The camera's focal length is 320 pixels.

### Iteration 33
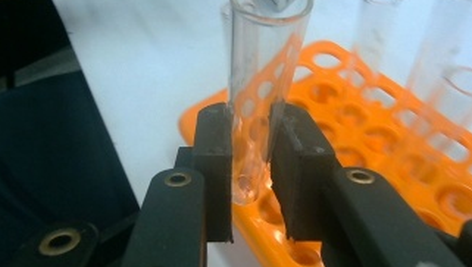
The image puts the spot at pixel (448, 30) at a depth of five inches.
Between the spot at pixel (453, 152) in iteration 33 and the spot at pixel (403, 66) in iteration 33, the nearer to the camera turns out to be the spot at pixel (453, 152) in iteration 33.
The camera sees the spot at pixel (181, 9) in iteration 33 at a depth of fifteen inches.

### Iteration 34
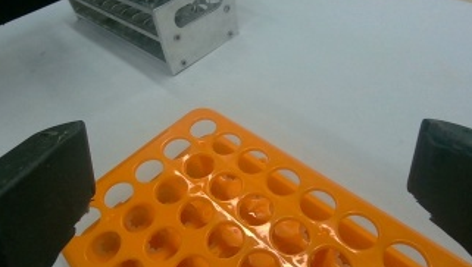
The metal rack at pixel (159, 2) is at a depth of twelve inches.
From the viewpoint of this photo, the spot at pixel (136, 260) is six inches away.
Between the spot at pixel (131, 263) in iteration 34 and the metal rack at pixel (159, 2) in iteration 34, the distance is nine inches.
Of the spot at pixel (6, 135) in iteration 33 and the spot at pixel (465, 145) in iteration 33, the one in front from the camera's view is the spot at pixel (465, 145) in iteration 33.
